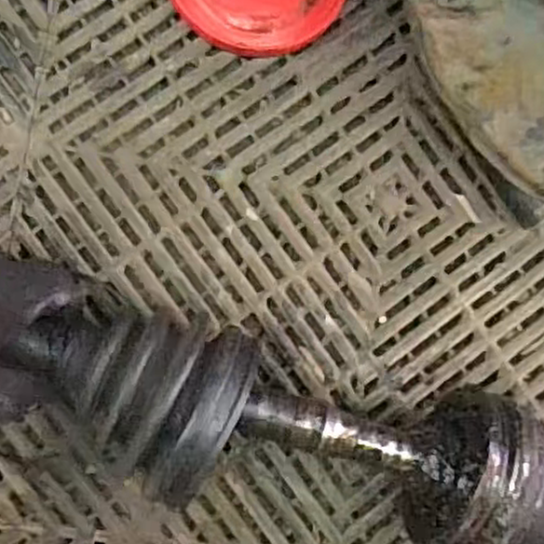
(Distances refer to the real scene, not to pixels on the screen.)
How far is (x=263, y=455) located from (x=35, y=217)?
0.18 metres

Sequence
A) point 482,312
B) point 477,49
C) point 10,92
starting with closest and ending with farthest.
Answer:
point 477,49 → point 10,92 → point 482,312

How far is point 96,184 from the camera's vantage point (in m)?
0.39

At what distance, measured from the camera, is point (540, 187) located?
32.7 centimetres

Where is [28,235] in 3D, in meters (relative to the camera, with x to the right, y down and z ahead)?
(-0.129, -0.020, 0.382)

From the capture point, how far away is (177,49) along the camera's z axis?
39.2 centimetres

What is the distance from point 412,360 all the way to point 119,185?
0.619 ft

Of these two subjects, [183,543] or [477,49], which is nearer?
[477,49]

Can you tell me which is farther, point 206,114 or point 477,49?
point 206,114

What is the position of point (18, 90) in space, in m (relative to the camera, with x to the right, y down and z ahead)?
(-0.135, -0.096, 0.379)

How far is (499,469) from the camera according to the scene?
33.1 centimetres

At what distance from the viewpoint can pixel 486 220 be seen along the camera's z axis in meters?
0.42

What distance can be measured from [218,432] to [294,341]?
0.338ft

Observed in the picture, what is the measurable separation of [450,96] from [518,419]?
6.07 inches

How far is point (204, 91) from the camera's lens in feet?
1.29

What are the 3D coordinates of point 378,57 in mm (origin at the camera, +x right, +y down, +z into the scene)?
(60, -121, 407)

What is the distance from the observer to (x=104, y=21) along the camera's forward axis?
38.5 cm

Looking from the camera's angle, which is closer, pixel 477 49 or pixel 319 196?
pixel 477 49

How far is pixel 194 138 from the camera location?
15.48 inches

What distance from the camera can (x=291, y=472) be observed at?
404 mm

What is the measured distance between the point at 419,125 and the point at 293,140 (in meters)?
0.07

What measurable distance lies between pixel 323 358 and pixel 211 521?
0.11 metres

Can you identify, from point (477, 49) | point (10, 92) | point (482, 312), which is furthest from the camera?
point (482, 312)
